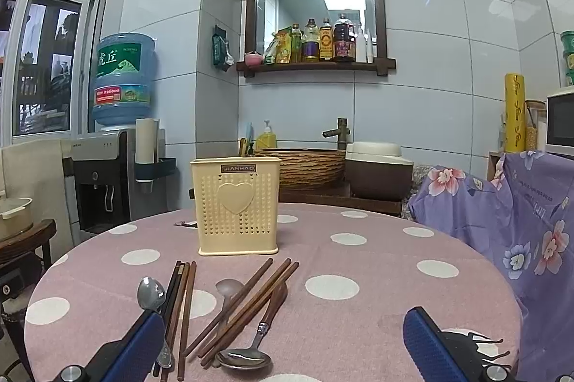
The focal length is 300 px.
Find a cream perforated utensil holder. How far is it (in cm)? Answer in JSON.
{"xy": [238, 205], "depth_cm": 46.4}
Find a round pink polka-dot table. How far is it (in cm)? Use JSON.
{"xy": [379, 315], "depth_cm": 31.5}
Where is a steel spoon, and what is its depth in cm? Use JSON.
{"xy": [151, 293], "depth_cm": 32.1}
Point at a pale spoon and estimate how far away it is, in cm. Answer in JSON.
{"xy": [227, 288], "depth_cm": 36.6}
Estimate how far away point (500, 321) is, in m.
0.272
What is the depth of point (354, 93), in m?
1.289
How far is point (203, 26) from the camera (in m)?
1.030
